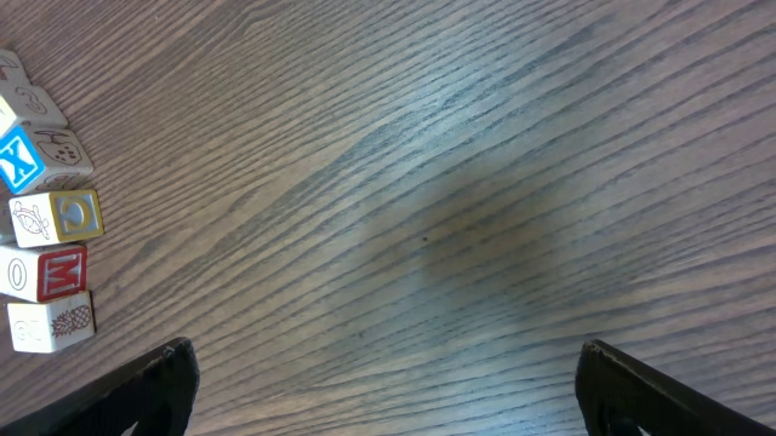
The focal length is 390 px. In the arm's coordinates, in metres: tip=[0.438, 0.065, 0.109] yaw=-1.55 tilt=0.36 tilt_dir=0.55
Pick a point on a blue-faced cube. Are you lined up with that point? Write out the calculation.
Blue-faced cube: pixel (44, 159)
Spot straight below the gripper: (427, 257)
Offset right in the image ≈ -0.215 m
Offset up in the image ≈ 0.051 m
Image right, in the arm's axes = (cos(yaw), sin(yaw)) = (cos(-1.55), sin(-1.55)) = (0.021, -1.000)
Image up, in the arm's axes = (-sin(yaw), cos(yaw)) = (1.000, 0.021)
Move = offset right * image right + offset up * image up = -0.215 * (0.021, -1.000) + 0.051 * (1.000, 0.021) = (0.046, 0.216) m
Goal = tip + move = (0.438, 0.065) + (0.046, 0.216) = (0.484, 0.281) m
Distance to move = sqrt(0.046^2 + 0.216^2) = 0.221 m
Lined up (within 0.02 m)? 0.221 >= 0.02, so no
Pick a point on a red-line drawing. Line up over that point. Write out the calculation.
Red-line drawing: pixel (74, 320)
Spot straight below the gripper: (427, 257)
Offset right in the image ≈ -0.221 m
Offset up in the image ≈ -0.049 m
Image right, in the arm's axes = (cos(yaw), sin(yaw)) = (cos(-1.55), sin(-1.55)) = (0.021, -1.000)
Image up, in the arm's axes = (-sin(yaw), cos(yaw)) = (1.000, 0.021)
Move = offset right * image right + offset up * image up = -0.221 * (0.021, -1.000) + (-0.049) * (1.000, 0.021) = (-0.054, 0.220) m
Goal = tip + move = (0.438, 0.065) + (-0.054, 0.220) = (0.384, 0.285) m
Distance to move = sqrt((-0.054)^2 + 0.220^2) = 0.227 m
Lined up to begin with (within 0.02 m)? 0.227 >= 0.02, so no
